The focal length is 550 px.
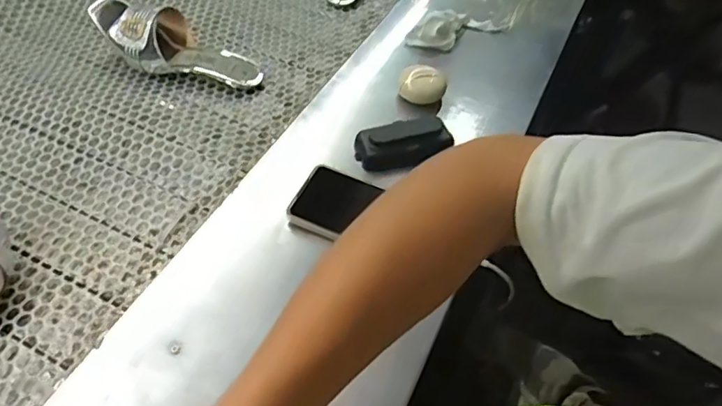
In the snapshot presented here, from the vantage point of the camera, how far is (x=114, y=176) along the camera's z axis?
59.8 cm

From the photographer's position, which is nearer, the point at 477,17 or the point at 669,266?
the point at 669,266

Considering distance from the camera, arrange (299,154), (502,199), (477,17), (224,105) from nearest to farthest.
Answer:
(502,199) → (299,154) → (224,105) → (477,17)

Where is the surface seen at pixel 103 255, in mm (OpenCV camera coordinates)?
(-249, 51, 531)

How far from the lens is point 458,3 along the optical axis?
0.825 meters

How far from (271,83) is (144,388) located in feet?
1.378

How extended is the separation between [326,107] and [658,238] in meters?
0.450

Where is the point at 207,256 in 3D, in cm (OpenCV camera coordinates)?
(-14.6, 5.1, 52.1)

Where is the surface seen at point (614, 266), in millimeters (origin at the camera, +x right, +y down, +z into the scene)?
(130, 33, 281)

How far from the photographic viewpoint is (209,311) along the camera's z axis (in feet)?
1.575

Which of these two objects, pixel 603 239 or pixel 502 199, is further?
pixel 502 199

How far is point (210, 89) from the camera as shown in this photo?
0.696 metres

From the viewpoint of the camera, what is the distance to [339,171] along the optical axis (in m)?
0.572

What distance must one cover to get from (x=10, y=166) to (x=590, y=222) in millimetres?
599

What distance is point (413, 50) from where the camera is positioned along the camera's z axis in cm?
71.7

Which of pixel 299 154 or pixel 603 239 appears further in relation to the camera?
pixel 299 154

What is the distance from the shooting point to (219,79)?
0.695 metres

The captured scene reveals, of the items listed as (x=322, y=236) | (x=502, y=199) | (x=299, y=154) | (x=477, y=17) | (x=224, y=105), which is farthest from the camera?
(x=477, y=17)

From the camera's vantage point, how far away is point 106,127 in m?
0.633

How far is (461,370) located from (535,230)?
12.94 inches

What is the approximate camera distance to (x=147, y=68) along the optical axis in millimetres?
694

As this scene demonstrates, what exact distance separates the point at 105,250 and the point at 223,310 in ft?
0.483

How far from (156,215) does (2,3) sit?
1.514 feet
